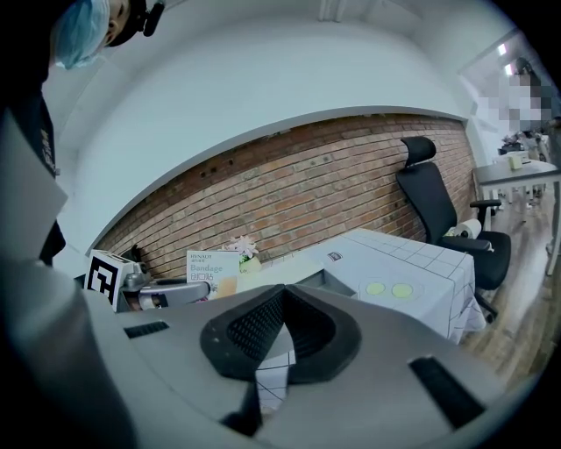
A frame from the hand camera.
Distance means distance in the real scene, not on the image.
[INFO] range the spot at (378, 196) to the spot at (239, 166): 87.4 centimeters
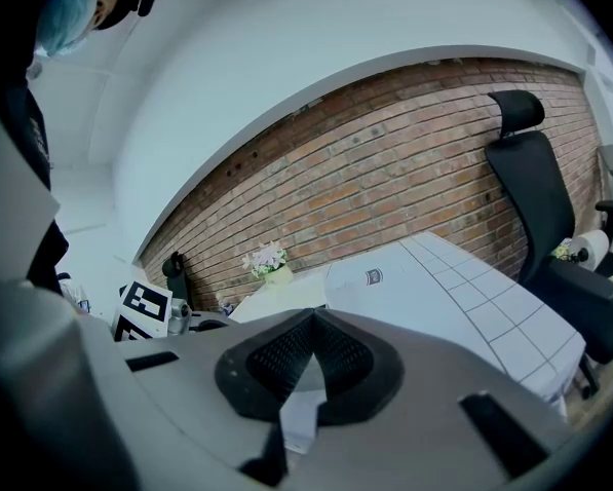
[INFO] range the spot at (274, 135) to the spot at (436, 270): 81.1 centimeters
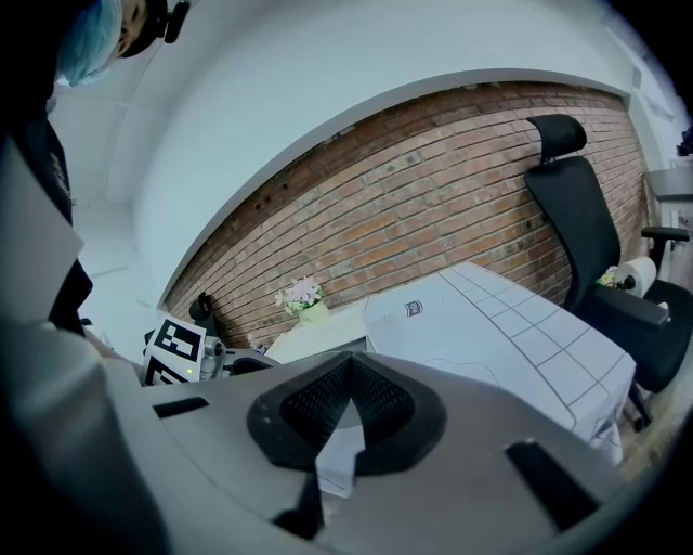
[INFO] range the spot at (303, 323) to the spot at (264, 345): 57.5 centimeters
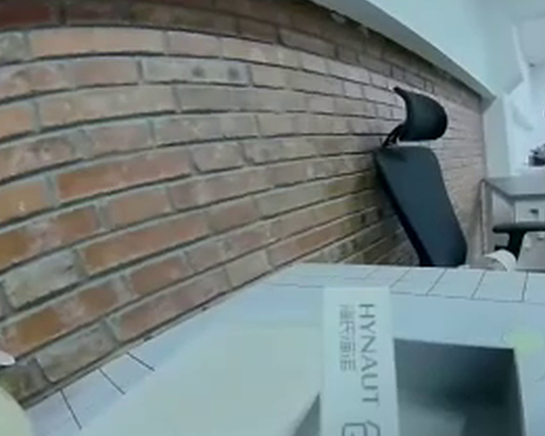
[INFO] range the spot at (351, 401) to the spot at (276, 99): 78.2 centimeters
